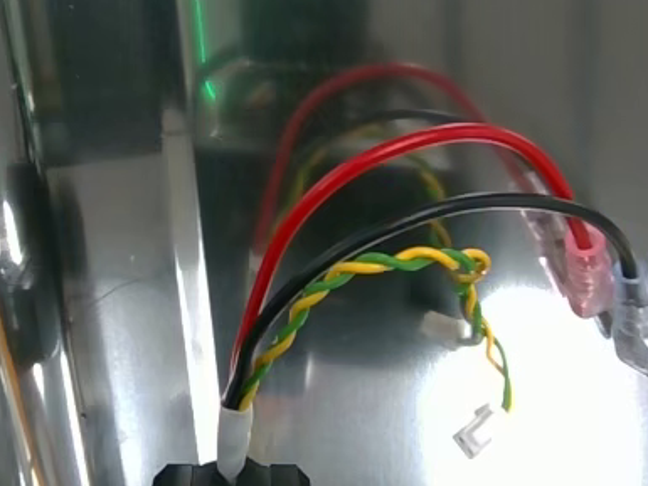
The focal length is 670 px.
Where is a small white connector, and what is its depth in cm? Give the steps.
Position in the image: (483, 429)
Opposite edges: (463, 449), (499, 408)
Size in the image = √((499 − 463)² + (449 − 408)²) = 55 px
Physical size ≈ 1.0 cm
Distance = focal length × physical size / size in the image = 670 × 1.0 / 55 = 12.2 cm
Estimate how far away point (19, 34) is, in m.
0.109
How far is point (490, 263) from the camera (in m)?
0.112
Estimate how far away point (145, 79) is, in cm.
11.0
